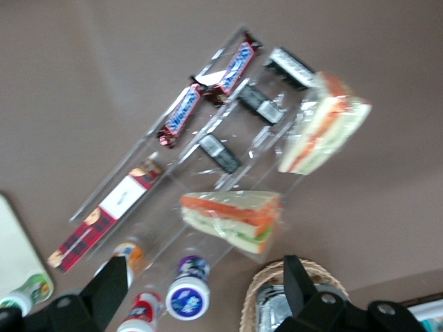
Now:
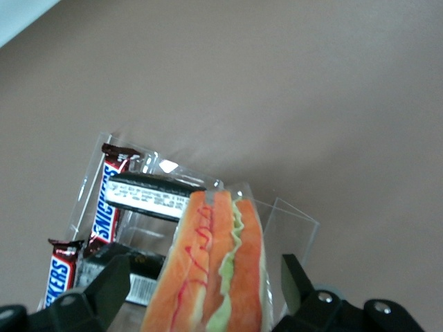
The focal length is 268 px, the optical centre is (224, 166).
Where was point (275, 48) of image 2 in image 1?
[369, 16]
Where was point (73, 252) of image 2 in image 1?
[202, 89]
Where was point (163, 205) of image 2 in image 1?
[298, 72]
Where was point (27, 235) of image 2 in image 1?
[161, 71]
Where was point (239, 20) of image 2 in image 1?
out of view
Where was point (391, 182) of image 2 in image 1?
[394, 129]
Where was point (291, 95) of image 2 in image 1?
[363, 51]
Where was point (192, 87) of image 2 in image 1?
[306, 18]
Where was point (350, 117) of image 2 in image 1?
[391, 80]
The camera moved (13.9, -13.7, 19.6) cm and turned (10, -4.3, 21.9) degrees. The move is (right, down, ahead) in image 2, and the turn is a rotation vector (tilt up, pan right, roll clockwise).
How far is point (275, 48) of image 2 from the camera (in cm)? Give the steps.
In image 1: (369, 16)
Lens distortion: small
Corrected for the turn = (369, 16) rotated by (-10, 4.3, -21.9) degrees = (325, 25)
Parallax in x = 325 − 275 = 50 px
Pixels from centre = 325 − 224 = 101 px
Depth = (focal length × move right − pixels from centre × move ahead) ÷ parallax = (268 × 13.9 − 101 × 19.6) ÷ 50 = (3725.2 − 1979.6) ÷ 50 = 1745.6 ÷ 50 = 34.9 cm
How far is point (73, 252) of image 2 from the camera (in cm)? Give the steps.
In image 1: (202, 89)
Lens distortion: small
Corrected for the turn = (202, 89) rotated by (-10, 4.3, -21.9) degrees = (205, 146)
Parallax in x = 205 − 73 = 132 px
Pixels from centre = 205 − 224 = -19 px
Depth = (focal length × move right − pixels from centre × move ahead) ÷ parallax = (268 × 13.9 − (-19) × 19.6) ÷ 132 = (3725.2 − (-372.4)) ÷ 132 = 4097.6 ÷ 132 = 31.0 cm
